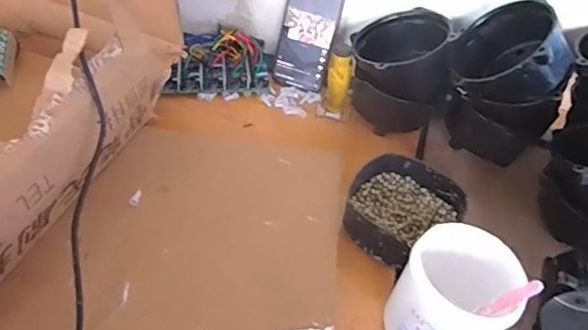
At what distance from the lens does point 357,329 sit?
507 mm

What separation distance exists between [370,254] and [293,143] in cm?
19.0

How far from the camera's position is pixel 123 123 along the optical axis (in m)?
0.579

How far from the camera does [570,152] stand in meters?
0.633

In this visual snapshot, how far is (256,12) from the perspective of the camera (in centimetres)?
80.2

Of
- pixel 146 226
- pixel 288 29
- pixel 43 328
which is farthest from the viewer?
pixel 288 29

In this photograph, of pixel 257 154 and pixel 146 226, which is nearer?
pixel 146 226

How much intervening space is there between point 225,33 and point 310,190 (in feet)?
1.025

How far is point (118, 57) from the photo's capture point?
54.8 cm

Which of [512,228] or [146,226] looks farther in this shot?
[512,228]

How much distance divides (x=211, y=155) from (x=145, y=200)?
10.4 centimetres

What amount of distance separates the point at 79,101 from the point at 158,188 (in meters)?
0.142

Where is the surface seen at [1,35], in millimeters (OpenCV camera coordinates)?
(-361, -160, 640)

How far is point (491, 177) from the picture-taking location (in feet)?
2.328

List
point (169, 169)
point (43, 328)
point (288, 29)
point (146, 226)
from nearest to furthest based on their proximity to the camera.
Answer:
1. point (43, 328)
2. point (146, 226)
3. point (169, 169)
4. point (288, 29)

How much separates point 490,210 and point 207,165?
13.86 inches

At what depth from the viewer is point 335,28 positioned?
0.751 metres

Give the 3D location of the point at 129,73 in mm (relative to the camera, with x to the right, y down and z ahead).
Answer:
(-178, -100, 565)

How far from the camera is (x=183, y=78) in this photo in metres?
0.746

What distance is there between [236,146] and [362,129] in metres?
0.182

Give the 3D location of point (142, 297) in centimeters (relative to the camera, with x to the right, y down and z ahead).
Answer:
(-14.2, 12.3, 50.3)

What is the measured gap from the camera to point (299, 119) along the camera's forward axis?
738 mm

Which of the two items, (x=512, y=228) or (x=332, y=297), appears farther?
(x=512, y=228)
